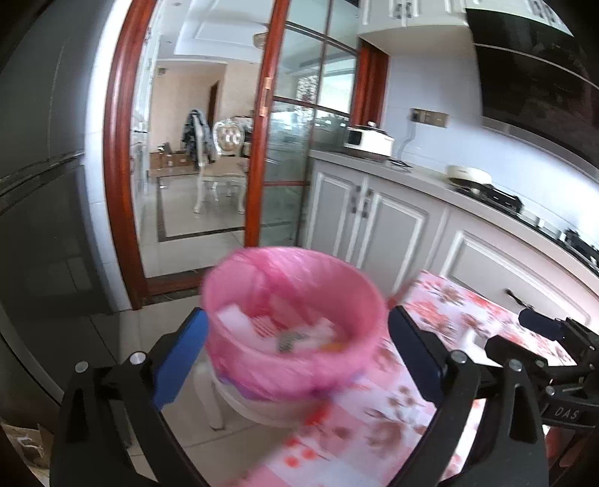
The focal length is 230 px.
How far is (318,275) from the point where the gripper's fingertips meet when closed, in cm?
27.7

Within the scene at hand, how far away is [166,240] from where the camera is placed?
171.0 centimetres

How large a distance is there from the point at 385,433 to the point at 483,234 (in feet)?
2.15

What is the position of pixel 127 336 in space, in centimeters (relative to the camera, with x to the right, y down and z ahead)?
(-83.6, 43.5, 82.6)

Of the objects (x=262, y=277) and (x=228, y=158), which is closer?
(x=262, y=277)

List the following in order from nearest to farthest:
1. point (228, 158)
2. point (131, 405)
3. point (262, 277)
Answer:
point (131, 405)
point (262, 277)
point (228, 158)

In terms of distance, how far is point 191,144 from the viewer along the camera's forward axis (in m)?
2.08

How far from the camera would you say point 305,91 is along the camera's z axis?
3.752 ft

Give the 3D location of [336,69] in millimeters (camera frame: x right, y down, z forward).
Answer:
(244, -1149, 1166)

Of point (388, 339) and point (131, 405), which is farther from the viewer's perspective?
point (388, 339)

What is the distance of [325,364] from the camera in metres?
0.20

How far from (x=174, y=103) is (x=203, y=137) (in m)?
3.30

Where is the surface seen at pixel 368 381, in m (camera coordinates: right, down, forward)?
(0.091, 0.176, 0.255)

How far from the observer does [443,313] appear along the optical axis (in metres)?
0.39

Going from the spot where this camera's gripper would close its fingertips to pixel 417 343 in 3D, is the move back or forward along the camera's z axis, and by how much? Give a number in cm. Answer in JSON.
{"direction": "back", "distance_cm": 5.1}

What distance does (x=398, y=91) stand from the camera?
47.15 inches

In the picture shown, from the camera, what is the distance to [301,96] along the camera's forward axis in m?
1.15

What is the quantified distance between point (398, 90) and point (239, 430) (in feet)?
6.57

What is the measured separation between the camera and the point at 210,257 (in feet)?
5.24

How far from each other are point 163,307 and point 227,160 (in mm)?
2416

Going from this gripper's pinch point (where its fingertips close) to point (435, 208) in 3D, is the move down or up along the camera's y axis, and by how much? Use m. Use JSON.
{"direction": "up", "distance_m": 0.165}

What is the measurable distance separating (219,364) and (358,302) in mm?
218

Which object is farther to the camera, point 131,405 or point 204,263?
point 204,263

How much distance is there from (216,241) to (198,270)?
1.474ft

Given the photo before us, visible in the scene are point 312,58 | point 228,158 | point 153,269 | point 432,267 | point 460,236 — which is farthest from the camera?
point 228,158

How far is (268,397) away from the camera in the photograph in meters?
0.23

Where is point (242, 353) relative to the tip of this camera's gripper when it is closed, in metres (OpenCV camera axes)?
(-0.055, 0.069, 0.072)
